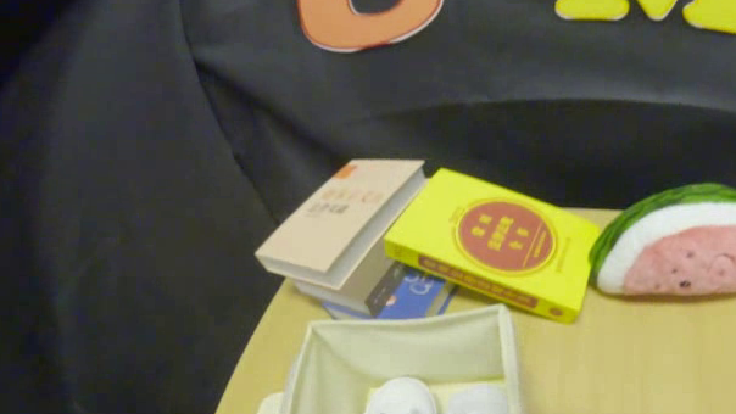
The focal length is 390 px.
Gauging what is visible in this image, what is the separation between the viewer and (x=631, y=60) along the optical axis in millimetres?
483

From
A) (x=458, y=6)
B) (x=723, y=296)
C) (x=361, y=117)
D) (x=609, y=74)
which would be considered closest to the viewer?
(x=723, y=296)

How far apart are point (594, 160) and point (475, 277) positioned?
1.177 ft

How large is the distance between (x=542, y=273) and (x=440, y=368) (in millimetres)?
196

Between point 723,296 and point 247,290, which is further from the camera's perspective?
point 247,290

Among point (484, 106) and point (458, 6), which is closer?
point (458, 6)

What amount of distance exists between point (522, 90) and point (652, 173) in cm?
28.8

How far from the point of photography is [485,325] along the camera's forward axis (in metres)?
0.288

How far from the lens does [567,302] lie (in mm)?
401

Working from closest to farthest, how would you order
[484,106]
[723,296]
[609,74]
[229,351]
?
[723,296]
[609,74]
[484,106]
[229,351]

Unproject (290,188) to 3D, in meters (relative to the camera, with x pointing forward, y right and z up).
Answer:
(0.957, -0.195, 0.059)

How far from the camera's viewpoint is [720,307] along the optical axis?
33.4cm

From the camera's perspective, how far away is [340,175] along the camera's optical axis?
2.413 feet

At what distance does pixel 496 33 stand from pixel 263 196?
69.6 centimetres

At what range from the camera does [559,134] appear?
612mm

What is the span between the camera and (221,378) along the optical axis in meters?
0.862

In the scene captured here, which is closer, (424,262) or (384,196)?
(424,262)

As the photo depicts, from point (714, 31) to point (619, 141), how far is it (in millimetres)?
296

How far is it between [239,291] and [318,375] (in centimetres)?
67.4

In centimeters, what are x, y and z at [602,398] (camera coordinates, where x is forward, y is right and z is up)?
(31.3, 23.8, -23.4)

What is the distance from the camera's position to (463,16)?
22.91 inches

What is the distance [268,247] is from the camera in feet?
1.969

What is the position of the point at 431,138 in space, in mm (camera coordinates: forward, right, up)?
(733, 112, 149)
